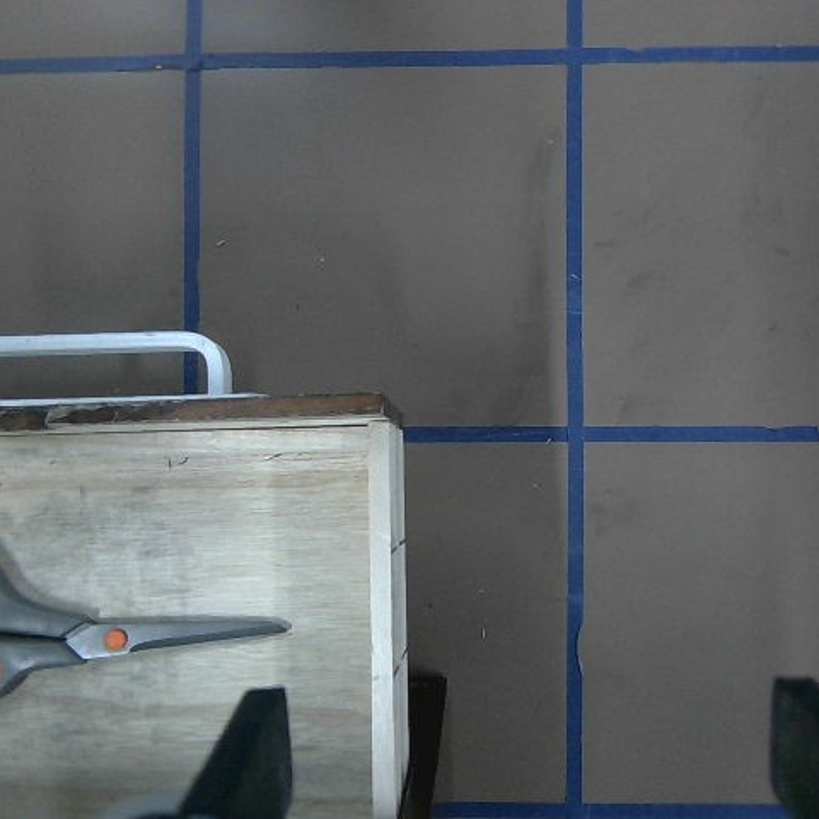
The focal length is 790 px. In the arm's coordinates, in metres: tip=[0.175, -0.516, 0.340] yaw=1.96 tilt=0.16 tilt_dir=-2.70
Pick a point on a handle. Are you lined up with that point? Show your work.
Handle: pixel (173, 340)
Where the gripper would land: (496, 536)
Error right in the image ≈ -0.144 m
Error up in the image ≈ 0.103 m
Image right, in the arm's axes = (cos(yaw), sin(yaw)) = (cos(1.96), sin(1.96)) = (-0.379, 0.925)
Image up, in the arm's axes = (-sin(yaw), cos(yaw)) = (-0.925, -0.379)
Move = error right * image right + error up * image up = -0.144 * (-0.379, 0.925) + 0.103 * (-0.925, -0.379) = (-0.041, -0.172) m
New position = tip + move = (0.175, -0.516) + (-0.041, -0.172) = (0.134, -0.688) m
Distance to move = sqrt((-0.041)^2 + (-0.172)^2) = 0.177 m
Lined up (within 0.02 m)? 0.177 >= 0.02, so no
